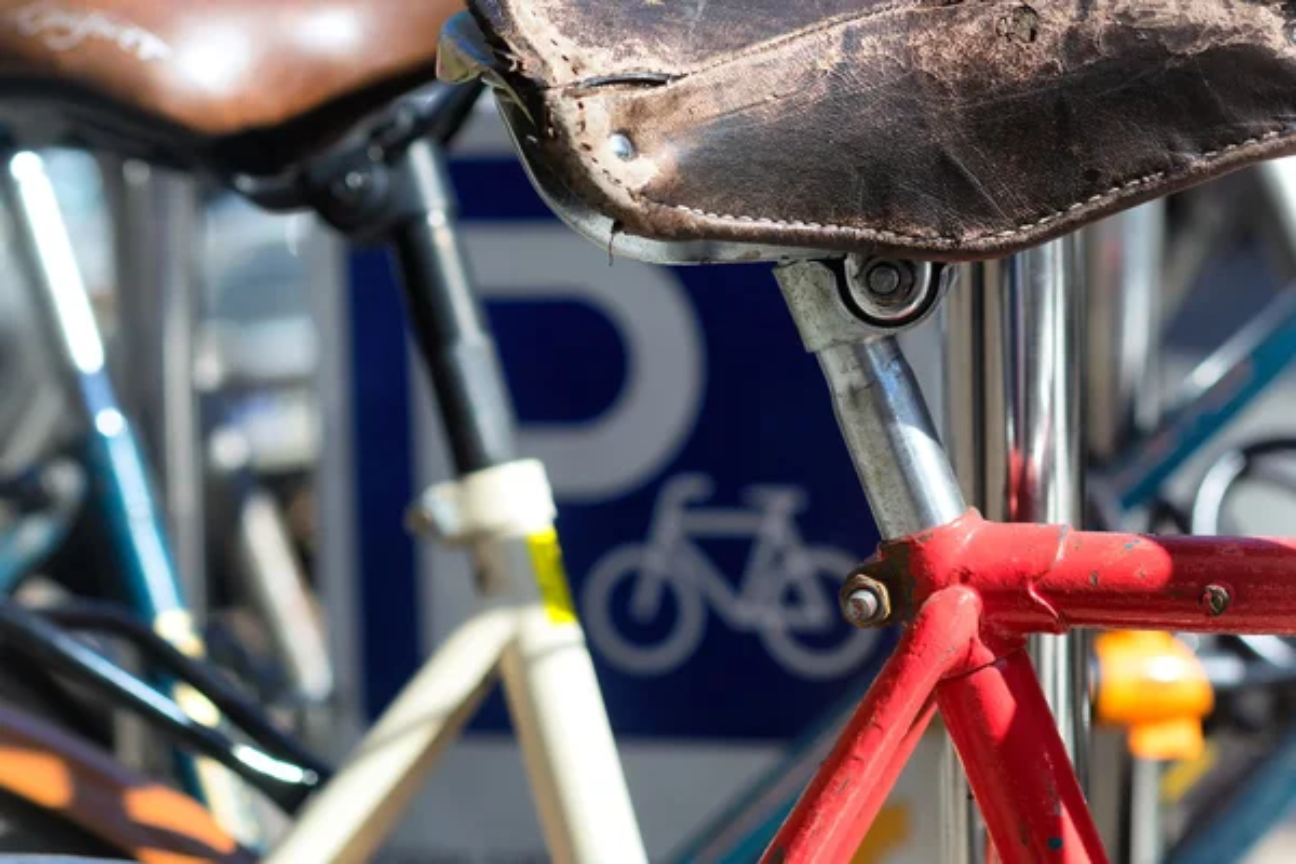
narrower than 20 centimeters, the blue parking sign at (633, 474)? no
